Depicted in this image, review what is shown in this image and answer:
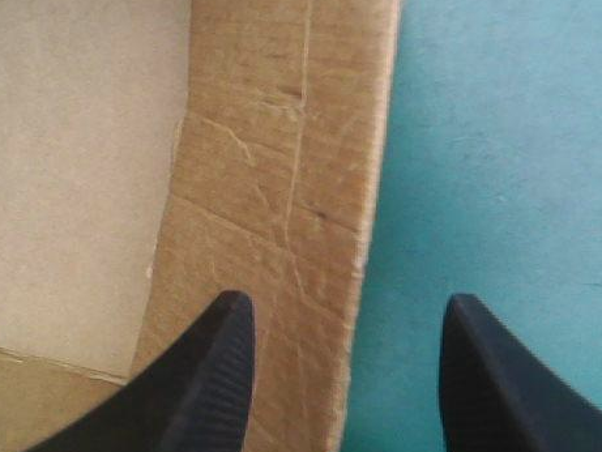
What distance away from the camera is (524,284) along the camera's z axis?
0.254 meters

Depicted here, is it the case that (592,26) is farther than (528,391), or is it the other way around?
(592,26)

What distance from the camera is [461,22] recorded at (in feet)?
0.812

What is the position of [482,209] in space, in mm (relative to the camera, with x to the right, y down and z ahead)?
(72, -6, 253)

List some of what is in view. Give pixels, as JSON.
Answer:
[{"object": "wall", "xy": [276, 149]}]

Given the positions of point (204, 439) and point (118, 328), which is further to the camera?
point (118, 328)

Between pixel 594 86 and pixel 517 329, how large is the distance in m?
0.100

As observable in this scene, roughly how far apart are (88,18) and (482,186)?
0.171 meters

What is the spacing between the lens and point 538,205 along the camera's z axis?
0.820 ft

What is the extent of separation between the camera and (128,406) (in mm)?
83

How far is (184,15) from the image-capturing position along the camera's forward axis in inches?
9.93

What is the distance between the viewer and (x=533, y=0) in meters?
0.243

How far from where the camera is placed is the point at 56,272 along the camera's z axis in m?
0.273

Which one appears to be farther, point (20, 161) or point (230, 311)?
point (20, 161)

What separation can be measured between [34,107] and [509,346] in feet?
0.749

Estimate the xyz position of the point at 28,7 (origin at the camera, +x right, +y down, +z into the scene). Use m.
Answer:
(-0.110, -0.088, 0.262)

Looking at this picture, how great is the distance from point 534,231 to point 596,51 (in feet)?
0.243

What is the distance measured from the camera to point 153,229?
265 millimetres
